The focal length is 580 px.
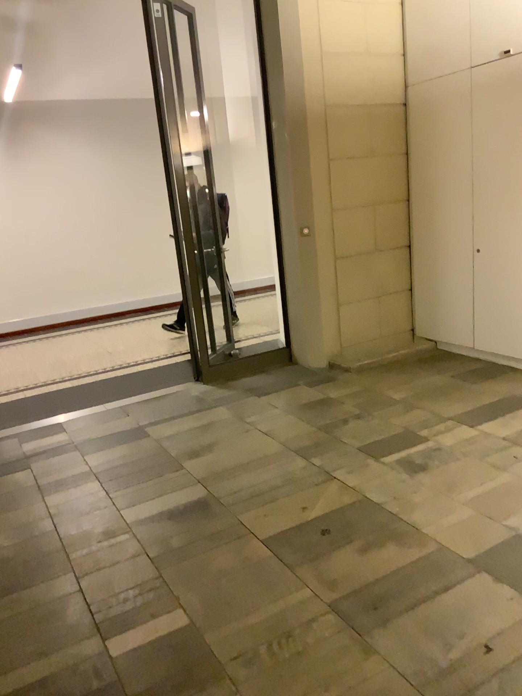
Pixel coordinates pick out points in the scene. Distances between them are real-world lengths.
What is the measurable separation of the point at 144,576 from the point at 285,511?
74cm

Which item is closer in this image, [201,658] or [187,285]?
[201,658]

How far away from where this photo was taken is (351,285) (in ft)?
16.2

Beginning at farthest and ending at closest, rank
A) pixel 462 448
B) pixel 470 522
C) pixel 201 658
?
pixel 462 448, pixel 470 522, pixel 201 658

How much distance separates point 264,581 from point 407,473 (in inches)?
43.5

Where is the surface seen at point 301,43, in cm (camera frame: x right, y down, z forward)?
(32, -227, 442)

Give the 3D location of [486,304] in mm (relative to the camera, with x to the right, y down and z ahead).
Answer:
(1783, -282, 4543)

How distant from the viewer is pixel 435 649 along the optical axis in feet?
6.20

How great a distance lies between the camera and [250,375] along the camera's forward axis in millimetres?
4938

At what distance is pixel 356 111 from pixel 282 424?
2645mm

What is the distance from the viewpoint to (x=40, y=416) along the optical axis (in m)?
4.47

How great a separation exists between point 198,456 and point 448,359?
8.20ft

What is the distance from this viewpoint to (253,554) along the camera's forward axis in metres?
2.49

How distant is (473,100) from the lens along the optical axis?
4273 mm

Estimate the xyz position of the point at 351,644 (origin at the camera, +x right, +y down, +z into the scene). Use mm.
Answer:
(307, 1026, 1951)

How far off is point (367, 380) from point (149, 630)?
9.36ft

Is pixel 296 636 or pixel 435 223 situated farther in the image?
pixel 435 223

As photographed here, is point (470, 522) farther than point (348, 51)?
No

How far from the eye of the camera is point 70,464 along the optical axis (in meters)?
3.58

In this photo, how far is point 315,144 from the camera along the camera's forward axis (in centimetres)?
458

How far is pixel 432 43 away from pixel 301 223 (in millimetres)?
1693

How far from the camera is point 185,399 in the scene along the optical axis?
4.57m

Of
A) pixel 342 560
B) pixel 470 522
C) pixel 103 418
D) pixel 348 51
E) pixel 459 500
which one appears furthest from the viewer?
pixel 348 51
